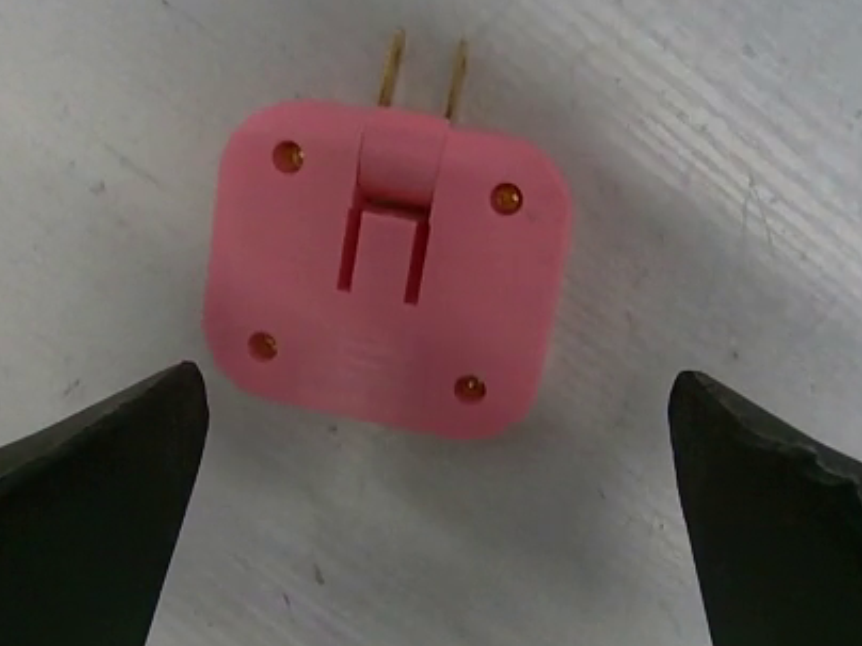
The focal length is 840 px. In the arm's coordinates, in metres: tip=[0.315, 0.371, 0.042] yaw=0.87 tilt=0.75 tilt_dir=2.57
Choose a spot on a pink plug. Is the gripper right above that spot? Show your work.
Pink plug: pixel (391, 241)
Going straight down, the gripper lands at: (439, 382)
Gap right in the image ≈ -0.008 m
Gap up in the image ≈ 0.026 m
Image right, in the arm's axes = (cos(yaw), sin(yaw)) = (cos(0.87), sin(0.87)) = (0.645, 0.764)
Image up, in the arm's axes = (-sin(yaw), cos(yaw)) = (-0.764, 0.645)
Move = gap right × image right + gap up × image up = -0.008 × (0.645, 0.764) + 0.026 × (-0.764, 0.645) = (-0.025, 0.011) m
Goal = tip + move = (0.315, 0.371) + (-0.025, 0.011) = (0.290, 0.382) m
Length of the move = √((-0.025)² + 0.011²) = 0.027 m
Lined up (within 0.02 m)? 0.027 ≥ 0.02, so no
